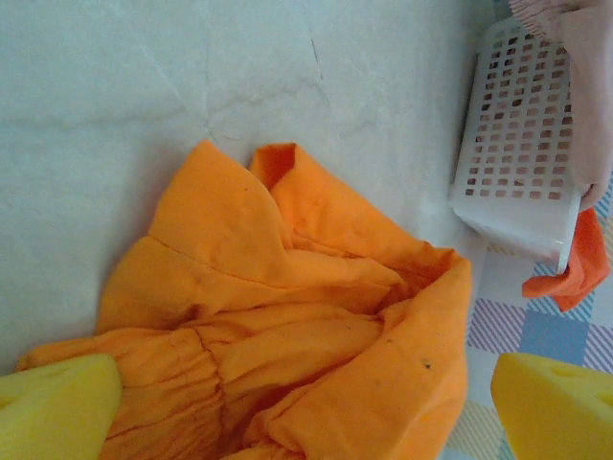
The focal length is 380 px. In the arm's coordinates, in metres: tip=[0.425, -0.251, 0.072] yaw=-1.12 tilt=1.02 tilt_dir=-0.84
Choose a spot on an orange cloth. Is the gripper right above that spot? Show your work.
Orange cloth: pixel (288, 317)
Spot straight below the gripper: (201, 336)
Offset right in the image ~ 0.033 m
Offset up in the image ~ -0.005 m, ignoring height (the point only appears above the landing spot because of the viewpoint)
Image right, in the arm's axes = (cos(yaw), sin(yaw)) = (cos(-1.12), sin(-1.12)) = (0.436, -0.900)
Image up, in the arm's axes = (-sin(yaw), cos(yaw)) = (0.900, 0.436)
Move = offset right * image right + offset up * image up = 0.033 * (0.436, -0.900) + (-0.005) * (0.900, 0.436) = (0.010, -0.032) m
Goal = tip + move = (0.425, -0.251) + (0.010, -0.032) = (0.435, -0.283) m
Distance to move = sqrt(0.010**2 + (-0.032)**2) = 0.034 m
Lined up (within 0.02 m)? 0.034 >= 0.02, so no
